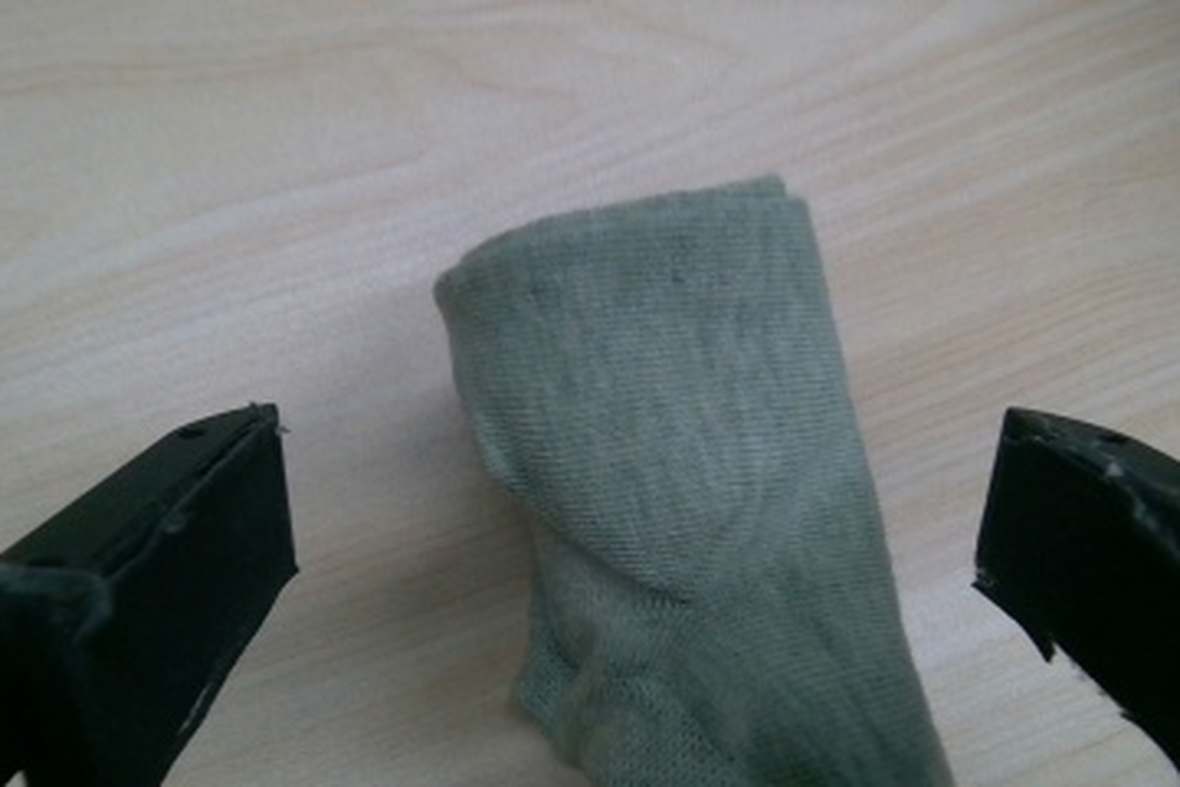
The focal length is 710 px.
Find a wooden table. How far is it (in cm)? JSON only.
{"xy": [122, 198], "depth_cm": 13.5}
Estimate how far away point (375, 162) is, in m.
0.14
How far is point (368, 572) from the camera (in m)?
0.12
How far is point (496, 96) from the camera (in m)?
0.15
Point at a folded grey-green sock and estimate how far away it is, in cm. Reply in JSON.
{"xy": [696, 493], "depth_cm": 8.8}
